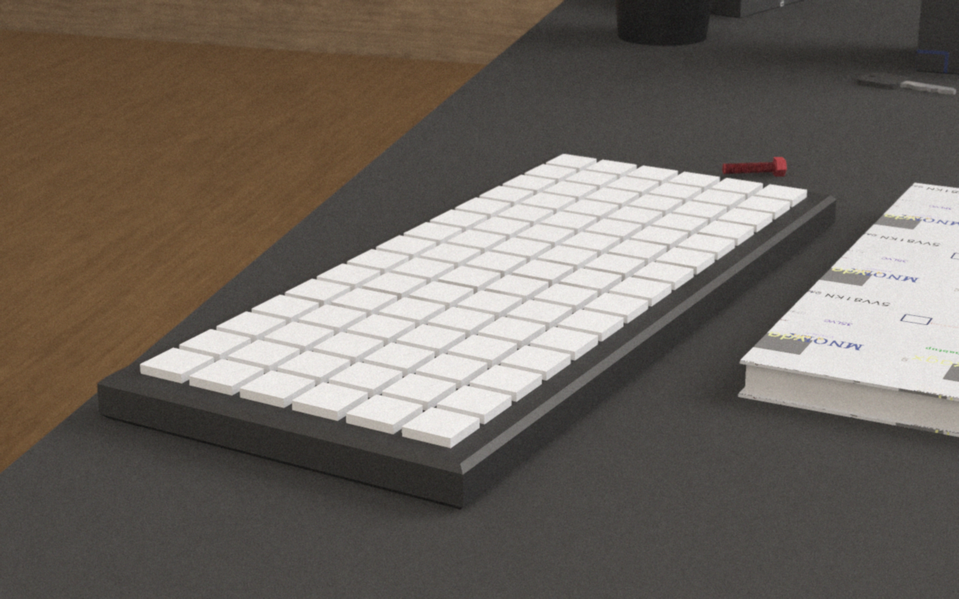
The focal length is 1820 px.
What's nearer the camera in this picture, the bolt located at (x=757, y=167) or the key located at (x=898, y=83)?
the bolt
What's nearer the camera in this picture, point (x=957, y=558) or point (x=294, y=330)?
point (x=957, y=558)
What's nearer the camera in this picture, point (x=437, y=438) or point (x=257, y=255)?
point (x=437, y=438)
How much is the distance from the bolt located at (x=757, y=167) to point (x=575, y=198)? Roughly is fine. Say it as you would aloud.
twelve centimetres
